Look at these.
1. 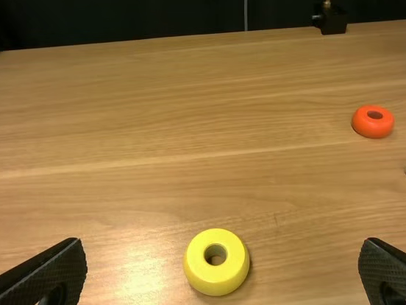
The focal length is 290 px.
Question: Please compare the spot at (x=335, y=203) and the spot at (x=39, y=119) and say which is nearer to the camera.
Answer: The spot at (x=335, y=203)

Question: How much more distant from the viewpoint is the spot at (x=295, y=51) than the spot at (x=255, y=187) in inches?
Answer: Approx. 8.4 inches

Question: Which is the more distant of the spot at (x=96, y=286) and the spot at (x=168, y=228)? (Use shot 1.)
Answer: The spot at (x=168, y=228)

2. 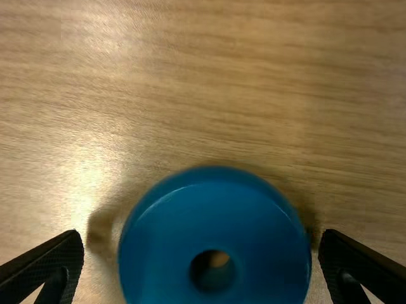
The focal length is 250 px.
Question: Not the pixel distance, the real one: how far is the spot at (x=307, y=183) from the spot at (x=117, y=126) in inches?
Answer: Approx. 3.0 inches

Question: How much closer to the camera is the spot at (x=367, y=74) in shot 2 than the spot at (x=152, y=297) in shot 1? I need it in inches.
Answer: 4.6 inches

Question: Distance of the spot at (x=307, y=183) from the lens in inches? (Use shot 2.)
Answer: Approx. 3.7 inches

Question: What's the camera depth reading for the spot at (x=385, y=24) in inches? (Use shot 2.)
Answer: Approx. 3.5 inches

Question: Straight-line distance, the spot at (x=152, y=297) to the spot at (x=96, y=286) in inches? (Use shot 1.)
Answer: Approx. 1.7 inches

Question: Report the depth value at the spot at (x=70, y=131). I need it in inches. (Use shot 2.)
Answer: Approx. 3.7 inches

